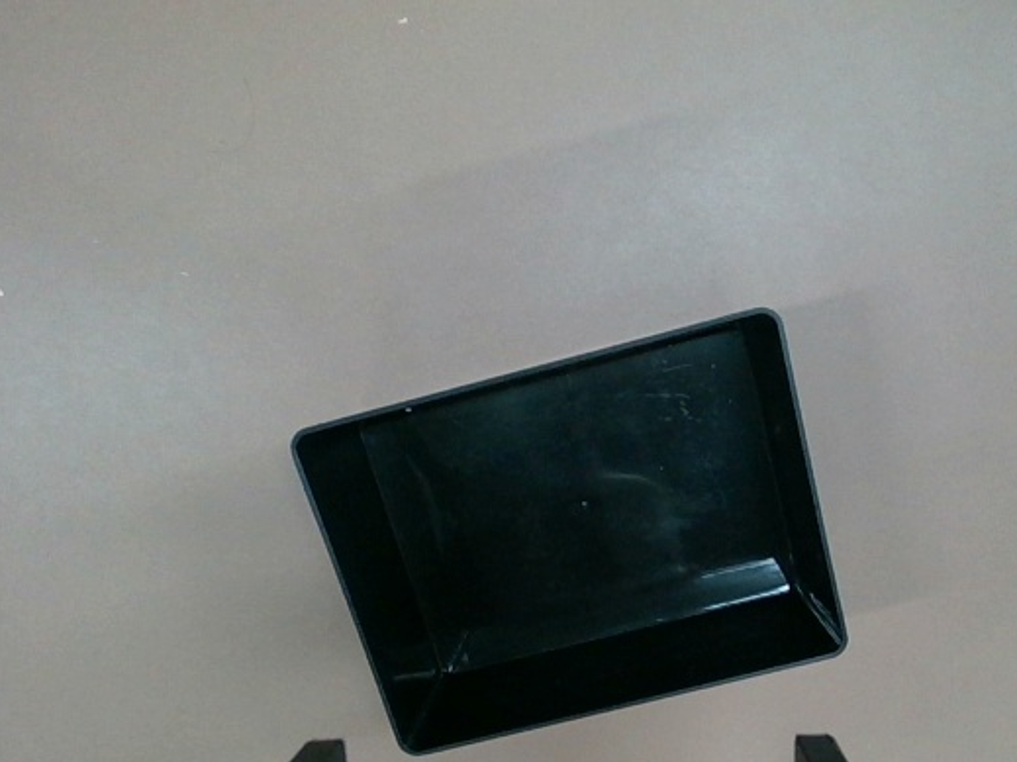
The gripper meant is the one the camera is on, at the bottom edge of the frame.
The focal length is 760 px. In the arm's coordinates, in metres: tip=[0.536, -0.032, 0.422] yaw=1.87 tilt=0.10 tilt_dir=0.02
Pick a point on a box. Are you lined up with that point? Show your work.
Box: pixel (577, 529)
Spot straight below the gripper: (617, 432)
Gap right in the picture ≈ -0.033 m
Gap up in the picture ≈ -0.077 m
Picture right, in the arm's axes = (cos(yaw), sin(yaw)) = (cos(1.87), sin(1.87)) = (-0.295, 0.956)
Picture up, in the arm's axes = (-sin(yaw), cos(yaw)) = (-0.956, -0.295)
Move = gap right * picture right + gap up * picture up = -0.033 * (-0.295, 0.956) + (-0.077) * (-0.956, -0.295) = (0.083, -0.009) m
Goal = tip + move = (0.536, -0.032) + (0.083, -0.009) = (0.619, -0.041) m
Length of the move = sqrt(0.083^2 + (-0.009)^2) = 0.083 m
Lined up (within 0.02 m)? 0.083 >= 0.02, so no
